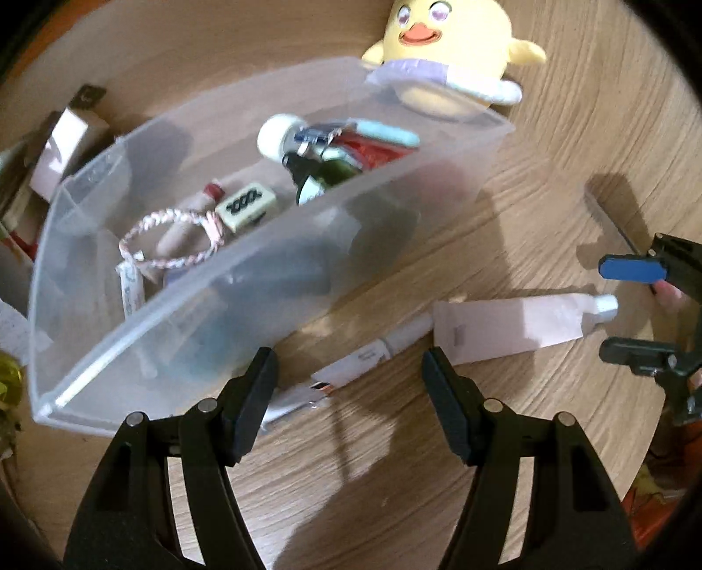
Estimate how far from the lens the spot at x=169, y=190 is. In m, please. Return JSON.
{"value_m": 0.165}
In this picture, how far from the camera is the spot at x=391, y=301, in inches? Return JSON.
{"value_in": 5.5}
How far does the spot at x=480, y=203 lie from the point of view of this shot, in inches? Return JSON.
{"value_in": 7.2}
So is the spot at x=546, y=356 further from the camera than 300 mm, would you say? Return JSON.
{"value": false}
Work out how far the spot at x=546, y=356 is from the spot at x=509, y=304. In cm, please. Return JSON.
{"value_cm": 4.3}
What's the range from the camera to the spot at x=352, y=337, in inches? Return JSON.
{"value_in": 5.1}
